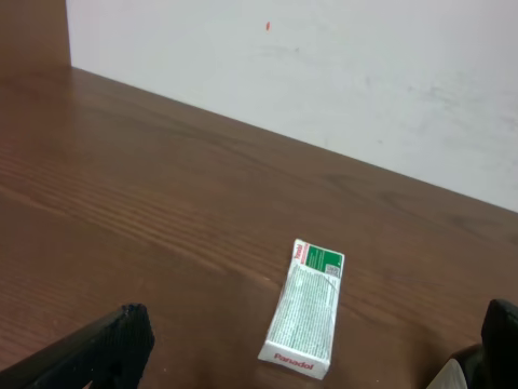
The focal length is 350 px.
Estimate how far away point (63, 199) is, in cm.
35.0
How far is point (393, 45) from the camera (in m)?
0.52
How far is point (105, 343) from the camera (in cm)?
7.5
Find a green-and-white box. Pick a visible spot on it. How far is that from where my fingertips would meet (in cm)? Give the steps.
Where the fingertips would meet: pixel (306, 319), depth ≈ 9.5 cm
Green-and-white box: pixel (298, 346), depth ≈ 25.0 cm
Forward = object depth - fingertip depth = 25.0 - 9.5 = 15.5 cm
Right of the fingertips ≈ -0.7 cm
Down from the fingertips ≈ 7.4 cm
Distance = sqrt(forward^2 + right^2 + down^2) = sqrt(15.5^2 + (-0.7)^2 + 7.4^2) = 17.2 cm
